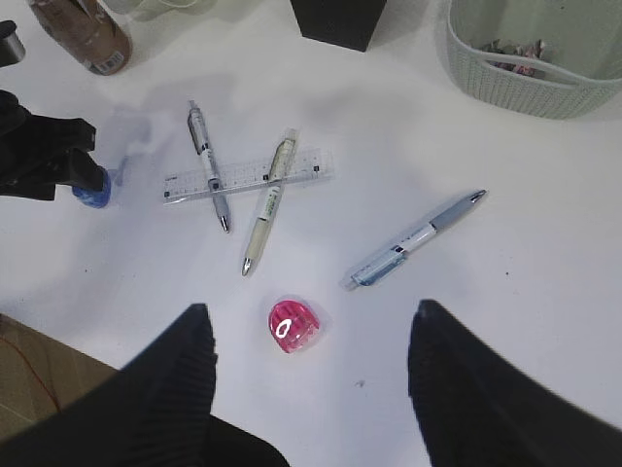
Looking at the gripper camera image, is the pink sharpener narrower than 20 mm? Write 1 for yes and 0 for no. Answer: 0
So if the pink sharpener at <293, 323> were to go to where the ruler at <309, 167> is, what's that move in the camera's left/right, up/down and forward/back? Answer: Right by 14 mm, up by 137 mm, forward by 50 mm
